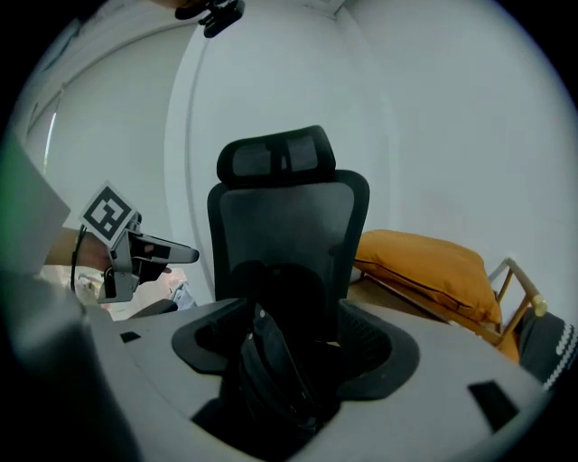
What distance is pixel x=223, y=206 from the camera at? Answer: 46.5 centimeters.
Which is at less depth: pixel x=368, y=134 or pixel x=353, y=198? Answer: Pixel x=353, y=198.
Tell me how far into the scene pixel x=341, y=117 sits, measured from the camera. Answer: 62.8 centimeters.
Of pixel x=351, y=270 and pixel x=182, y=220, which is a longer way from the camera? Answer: Pixel x=182, y=220.
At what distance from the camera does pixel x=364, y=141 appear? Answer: 70.0 centimeters.
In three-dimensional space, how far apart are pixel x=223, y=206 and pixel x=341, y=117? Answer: 79.7 centimeters.
